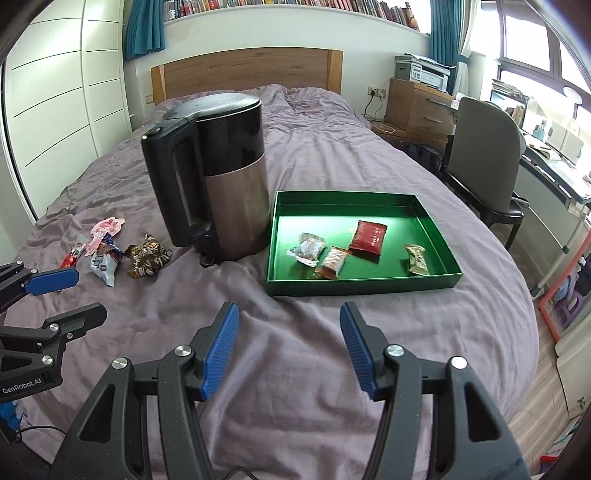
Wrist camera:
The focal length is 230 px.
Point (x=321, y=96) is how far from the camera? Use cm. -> Maybe 118.5 cm.
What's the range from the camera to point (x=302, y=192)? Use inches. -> Point (x=302, y=192) sits about 17.2 in away.
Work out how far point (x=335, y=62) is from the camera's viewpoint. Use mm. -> Close to 1297 mm.
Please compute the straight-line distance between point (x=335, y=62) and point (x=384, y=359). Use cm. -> That's roughly 194.7 cm.
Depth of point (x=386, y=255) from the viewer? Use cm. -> The camera is 35.0 cm from point (x=386, y=255).
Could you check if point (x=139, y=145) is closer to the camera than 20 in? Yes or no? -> no
